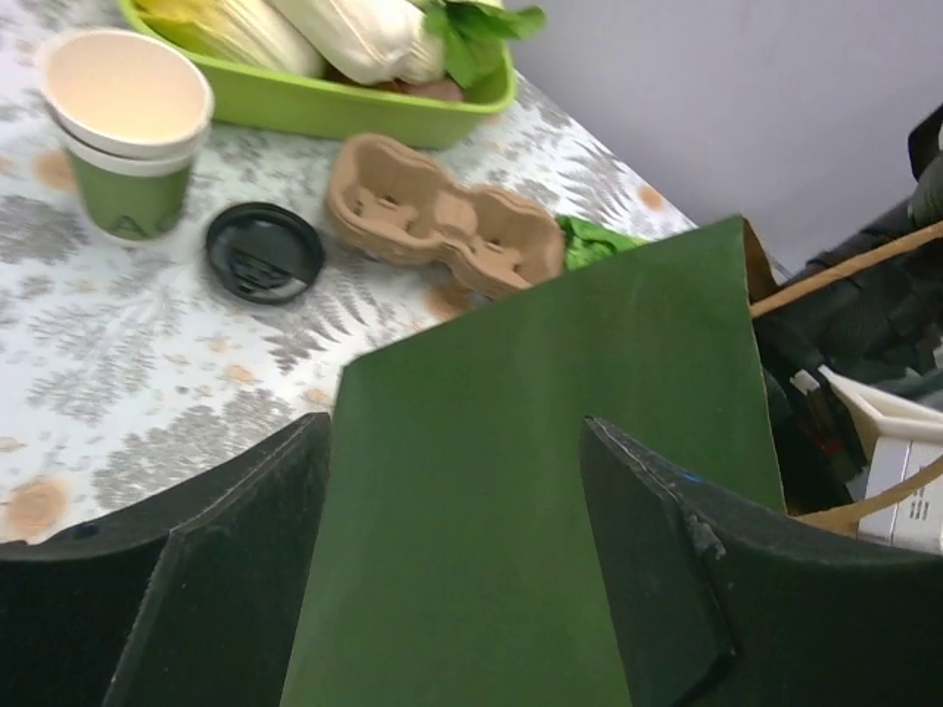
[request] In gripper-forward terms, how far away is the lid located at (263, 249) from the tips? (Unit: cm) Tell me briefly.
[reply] 28.2 cm or so.
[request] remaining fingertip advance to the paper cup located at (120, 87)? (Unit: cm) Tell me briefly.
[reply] Approximately 25.5 cm.
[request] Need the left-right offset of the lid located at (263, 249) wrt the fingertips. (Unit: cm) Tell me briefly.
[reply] 15.9 cm left, approximately.
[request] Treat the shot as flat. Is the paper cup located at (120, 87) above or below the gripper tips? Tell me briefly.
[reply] The paper cup located at (120, 87) appears above the gripper tips in the shot.
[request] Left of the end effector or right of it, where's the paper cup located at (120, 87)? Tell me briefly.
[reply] Confirmed: left.
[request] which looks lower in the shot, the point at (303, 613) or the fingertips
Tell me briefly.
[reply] The point at (303, 613) is lower in the shot.
